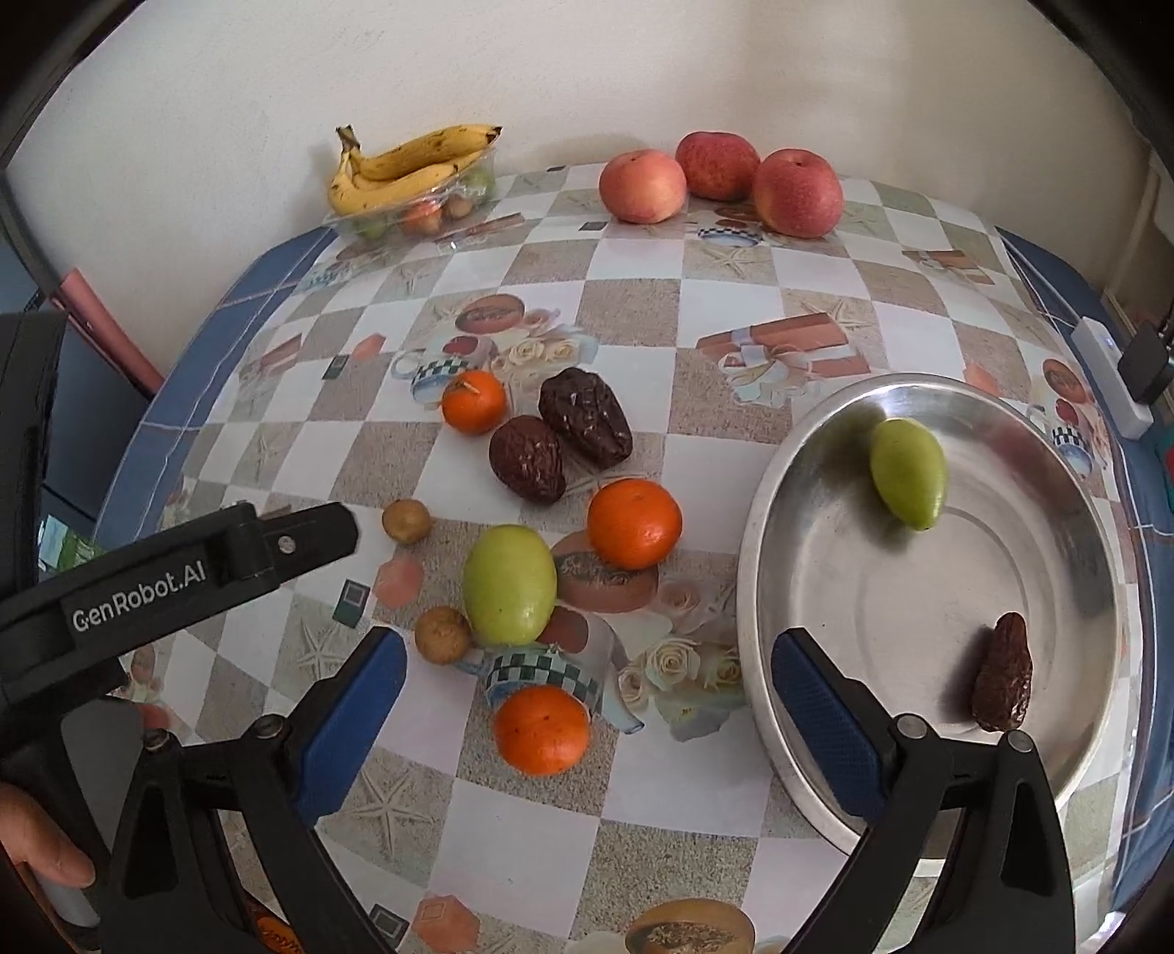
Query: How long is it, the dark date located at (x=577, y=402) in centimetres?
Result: roughly 5.5 cm
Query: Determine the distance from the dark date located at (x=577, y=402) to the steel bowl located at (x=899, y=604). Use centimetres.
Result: roughly 18.2 cm
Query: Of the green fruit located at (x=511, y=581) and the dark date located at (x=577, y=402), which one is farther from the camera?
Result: the dark date
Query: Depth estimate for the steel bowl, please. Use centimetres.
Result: roughly 16.8 cm
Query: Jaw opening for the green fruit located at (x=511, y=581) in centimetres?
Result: roughly 3.8 cm
